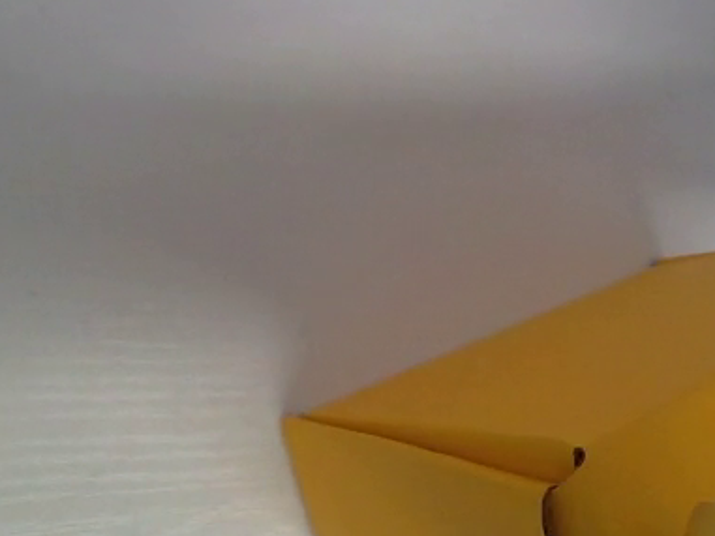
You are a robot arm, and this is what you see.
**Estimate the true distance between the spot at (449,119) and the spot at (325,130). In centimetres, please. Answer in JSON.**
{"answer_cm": 4}

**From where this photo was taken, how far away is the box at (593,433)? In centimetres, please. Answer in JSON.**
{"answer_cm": 10}

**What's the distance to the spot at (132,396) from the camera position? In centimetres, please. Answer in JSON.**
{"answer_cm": 17}

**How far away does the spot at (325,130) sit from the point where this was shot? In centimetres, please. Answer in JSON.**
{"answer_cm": 20}

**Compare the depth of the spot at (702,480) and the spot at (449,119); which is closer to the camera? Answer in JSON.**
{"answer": "spot at (702,480)"}

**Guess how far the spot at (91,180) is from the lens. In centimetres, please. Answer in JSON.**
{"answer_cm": 17}

